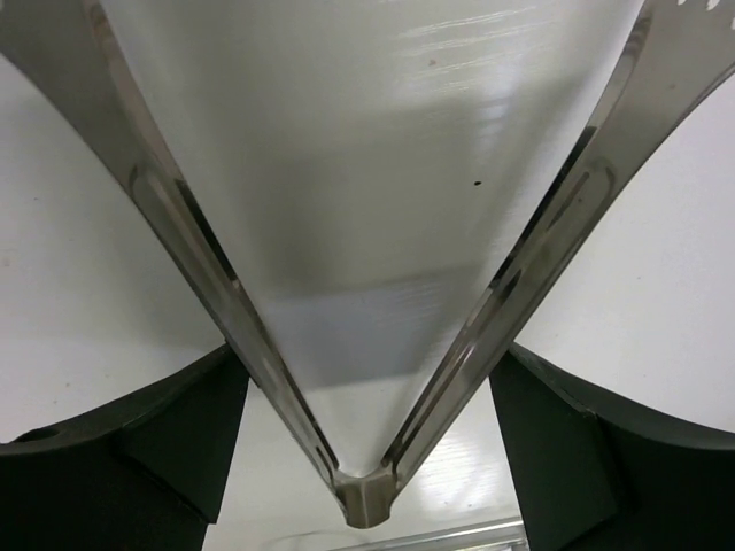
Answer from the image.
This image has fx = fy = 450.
Operator: How far is the surface at 286,210 away from the surface at 130,226 in cm? No need to be exact.
Robot: 4
Operator: Estimate depth: the surface at 296,196. I need it in cm. No need to be exact.
Robot: 11
Operator: How far from the camera would you say the surface at 148,334 is in cm? No need to be exact.
Robot: 14
Operator: i need the depth for the surface at 177,134
I need it in cm. No need to be exact.
Robot: 10
